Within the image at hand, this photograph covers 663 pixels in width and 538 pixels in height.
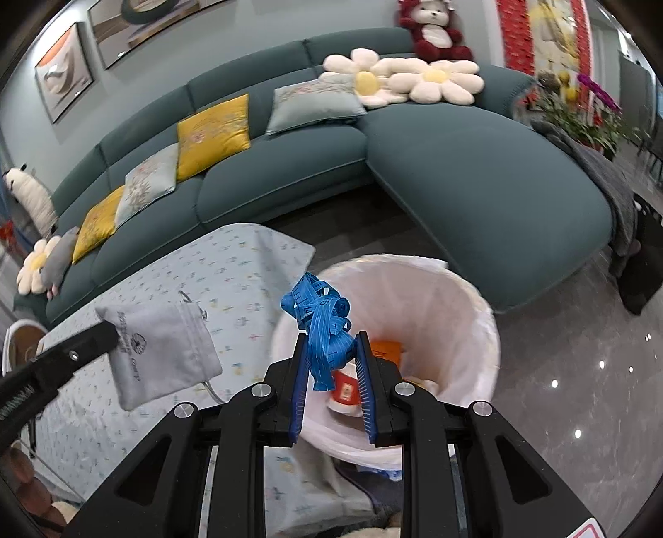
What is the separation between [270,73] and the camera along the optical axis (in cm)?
105.7

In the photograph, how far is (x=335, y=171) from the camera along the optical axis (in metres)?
0.887

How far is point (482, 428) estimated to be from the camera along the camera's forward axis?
0.055m

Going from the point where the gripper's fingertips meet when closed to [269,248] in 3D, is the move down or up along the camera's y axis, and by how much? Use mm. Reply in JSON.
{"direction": "up", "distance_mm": 97}

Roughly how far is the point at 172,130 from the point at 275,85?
63.2cm

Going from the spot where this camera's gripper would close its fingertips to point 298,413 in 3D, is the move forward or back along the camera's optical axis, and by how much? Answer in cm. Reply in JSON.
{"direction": "back", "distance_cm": 5.5}

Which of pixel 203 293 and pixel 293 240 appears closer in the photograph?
pixel 203 293

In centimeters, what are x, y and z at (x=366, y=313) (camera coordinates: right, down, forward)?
(5.2, 5.6, 39.7)

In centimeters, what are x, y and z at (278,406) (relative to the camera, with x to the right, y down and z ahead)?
(-1.7, 4.1, 7.3)

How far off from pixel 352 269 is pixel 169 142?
54.64 inches

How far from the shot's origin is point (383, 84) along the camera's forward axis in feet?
3.503

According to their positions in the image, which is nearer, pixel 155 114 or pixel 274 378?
pixel 274 378

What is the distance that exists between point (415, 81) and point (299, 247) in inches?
43.15

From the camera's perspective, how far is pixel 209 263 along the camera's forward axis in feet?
1.502

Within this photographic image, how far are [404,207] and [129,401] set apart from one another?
710mm

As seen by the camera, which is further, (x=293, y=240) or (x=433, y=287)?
(x=293, y=240)

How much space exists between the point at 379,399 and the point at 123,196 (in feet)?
4.770

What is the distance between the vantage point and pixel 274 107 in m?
1.005

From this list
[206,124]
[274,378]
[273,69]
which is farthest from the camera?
[273,69]

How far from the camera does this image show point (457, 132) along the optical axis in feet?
2.166

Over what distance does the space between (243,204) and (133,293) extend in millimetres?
523

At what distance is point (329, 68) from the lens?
1.035 metres

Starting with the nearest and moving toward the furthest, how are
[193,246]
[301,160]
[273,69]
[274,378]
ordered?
1. [274,378]
2. [193,246]
3. [301,160]
4. [273,69]

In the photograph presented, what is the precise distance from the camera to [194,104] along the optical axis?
105.7 cm

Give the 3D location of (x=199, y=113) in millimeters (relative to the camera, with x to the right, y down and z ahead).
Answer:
(-701, -867, 1006)

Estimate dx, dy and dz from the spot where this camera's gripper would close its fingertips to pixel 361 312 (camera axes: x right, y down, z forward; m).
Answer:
(0.042, 0.016, 0.264)

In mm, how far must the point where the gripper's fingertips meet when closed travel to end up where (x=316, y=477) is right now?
213
